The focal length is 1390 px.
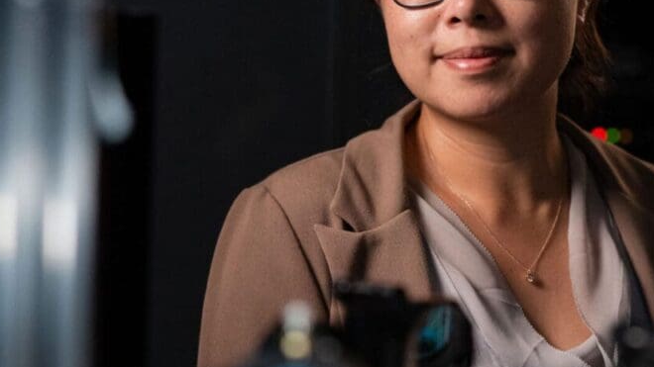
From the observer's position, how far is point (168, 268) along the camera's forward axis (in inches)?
87.2

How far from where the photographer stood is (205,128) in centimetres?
226

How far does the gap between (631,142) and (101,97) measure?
81 centimetres

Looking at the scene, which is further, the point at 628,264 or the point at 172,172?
the point at 172,172

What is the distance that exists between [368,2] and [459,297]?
0.87m

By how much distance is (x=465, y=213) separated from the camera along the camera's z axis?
1.55 m

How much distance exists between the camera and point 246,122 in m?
2.29

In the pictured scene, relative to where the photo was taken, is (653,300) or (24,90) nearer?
(653,300)

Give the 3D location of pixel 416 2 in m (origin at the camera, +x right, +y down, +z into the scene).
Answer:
(0.09, -0.18, 1.38)

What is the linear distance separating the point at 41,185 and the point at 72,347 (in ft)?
0.87

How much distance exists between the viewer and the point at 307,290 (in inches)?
58.7

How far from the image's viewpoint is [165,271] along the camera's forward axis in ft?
7.26

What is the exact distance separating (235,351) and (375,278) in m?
0.17

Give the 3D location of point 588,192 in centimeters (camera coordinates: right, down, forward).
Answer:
(30, 1, 159)

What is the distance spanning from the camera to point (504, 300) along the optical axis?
57.0 inches

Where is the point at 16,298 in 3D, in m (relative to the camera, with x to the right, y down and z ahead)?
(-0.44, 0.16, 1.96)

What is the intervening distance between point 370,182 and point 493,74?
0.70 feet

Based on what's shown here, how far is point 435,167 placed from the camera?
1569mm

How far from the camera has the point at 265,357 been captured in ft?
2.68

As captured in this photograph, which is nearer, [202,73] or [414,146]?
[414,146]

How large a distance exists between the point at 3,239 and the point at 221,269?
50cm
